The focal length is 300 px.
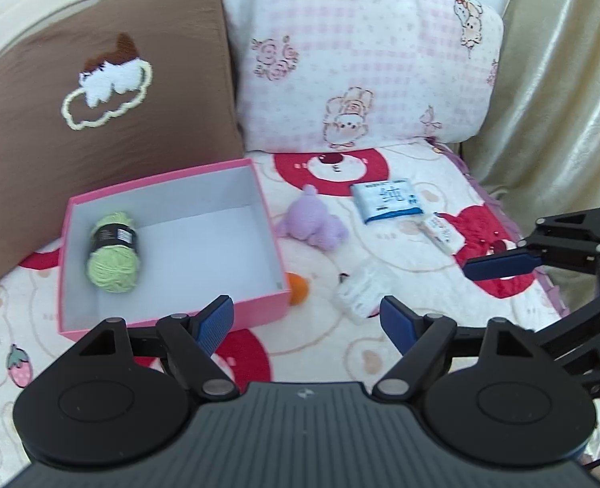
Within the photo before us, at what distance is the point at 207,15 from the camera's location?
31.8 centimetres

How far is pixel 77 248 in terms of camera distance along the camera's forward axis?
338 mm

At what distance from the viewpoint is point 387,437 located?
4.5 cm

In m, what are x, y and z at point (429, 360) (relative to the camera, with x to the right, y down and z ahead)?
(0.034, 0.031, 0.070)

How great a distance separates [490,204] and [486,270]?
0.456 meters

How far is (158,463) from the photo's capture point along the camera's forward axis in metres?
0.037

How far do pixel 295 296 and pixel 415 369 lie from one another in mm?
339

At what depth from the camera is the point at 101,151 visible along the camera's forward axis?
355mm

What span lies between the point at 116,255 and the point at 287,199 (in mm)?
289

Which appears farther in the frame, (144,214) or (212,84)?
(144,214)

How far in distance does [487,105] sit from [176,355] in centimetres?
84.7

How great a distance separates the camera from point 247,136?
1.673 feet

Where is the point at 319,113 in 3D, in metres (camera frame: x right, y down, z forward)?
(0.034, -0.233, 0.497)

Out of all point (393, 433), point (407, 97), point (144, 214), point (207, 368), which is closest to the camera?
point (393, 433)

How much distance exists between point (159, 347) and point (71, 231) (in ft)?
1.215

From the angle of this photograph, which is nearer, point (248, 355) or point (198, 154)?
point (248, 355)

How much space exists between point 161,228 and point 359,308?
0.330 metres

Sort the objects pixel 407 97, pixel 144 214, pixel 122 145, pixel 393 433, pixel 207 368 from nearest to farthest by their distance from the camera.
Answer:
1. pixel 393 433
2. pixel 207 368
3. pixel 122 145
4. pixel 144 214
5. pixel 407 97

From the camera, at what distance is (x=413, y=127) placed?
58.4cm

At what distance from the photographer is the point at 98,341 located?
7.6 cm

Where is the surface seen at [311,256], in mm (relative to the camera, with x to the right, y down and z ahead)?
(18, 19, 455)

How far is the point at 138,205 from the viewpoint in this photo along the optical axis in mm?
399

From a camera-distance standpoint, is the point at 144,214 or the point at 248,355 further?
the point at 144,214
